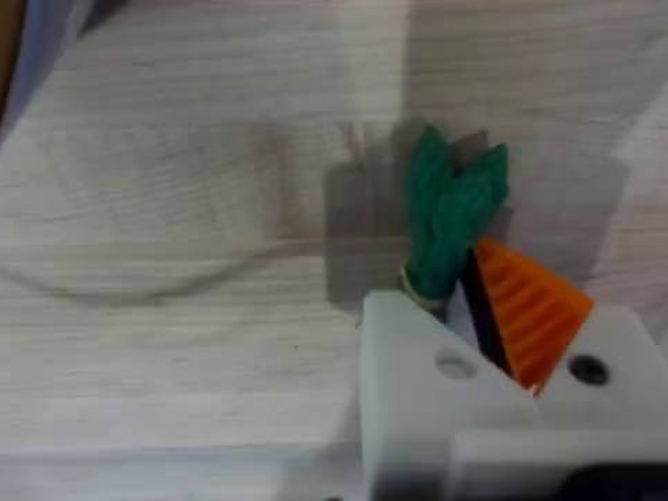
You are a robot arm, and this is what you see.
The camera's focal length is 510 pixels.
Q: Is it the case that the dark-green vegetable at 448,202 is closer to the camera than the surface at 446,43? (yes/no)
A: no
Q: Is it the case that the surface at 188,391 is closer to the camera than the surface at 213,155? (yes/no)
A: no
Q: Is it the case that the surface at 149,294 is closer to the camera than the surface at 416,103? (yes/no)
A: no
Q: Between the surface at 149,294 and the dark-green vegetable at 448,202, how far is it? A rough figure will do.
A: approx 12 cm
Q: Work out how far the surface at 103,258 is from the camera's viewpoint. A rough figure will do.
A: I'd estimate 20 cm.
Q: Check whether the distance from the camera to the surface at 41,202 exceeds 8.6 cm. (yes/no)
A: yes
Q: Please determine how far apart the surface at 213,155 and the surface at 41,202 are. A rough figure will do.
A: Roughly 7 cm in a straight line.
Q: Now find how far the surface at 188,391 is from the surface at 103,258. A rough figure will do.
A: My estimate is 8 cm.
